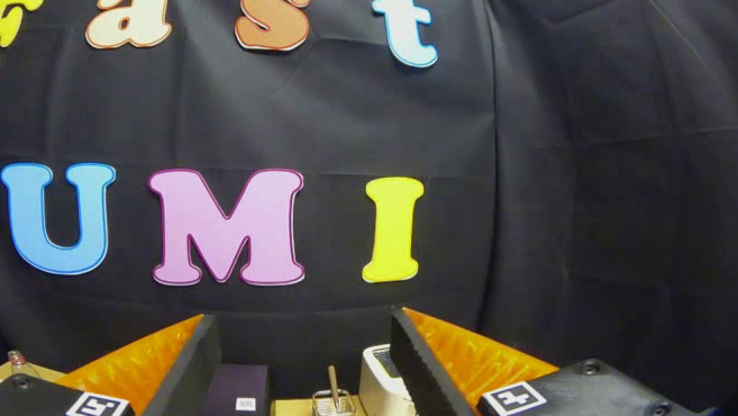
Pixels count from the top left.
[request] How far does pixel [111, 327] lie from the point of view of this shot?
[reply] Roughly 26.9 inches.
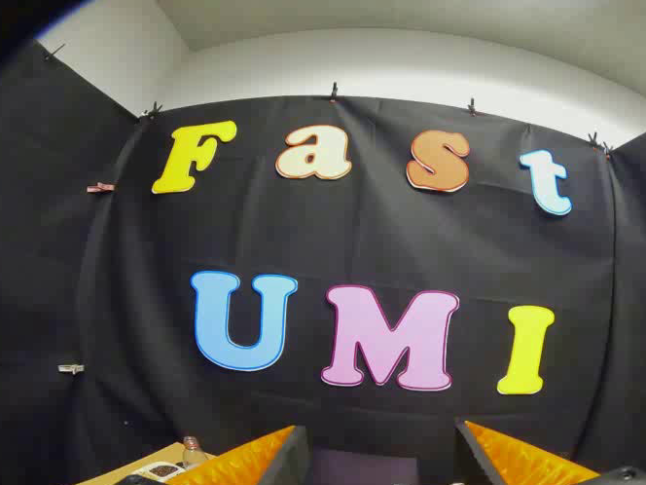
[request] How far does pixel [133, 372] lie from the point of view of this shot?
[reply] Roughly 34.0 inches.
